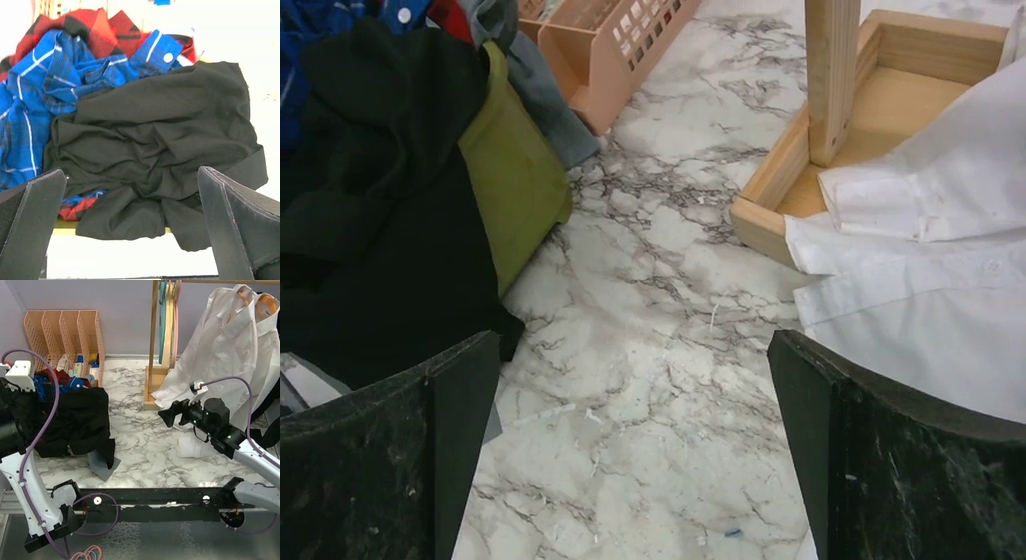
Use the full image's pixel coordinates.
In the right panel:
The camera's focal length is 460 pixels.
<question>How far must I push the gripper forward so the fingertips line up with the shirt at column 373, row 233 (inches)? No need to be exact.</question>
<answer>5 in</answer>
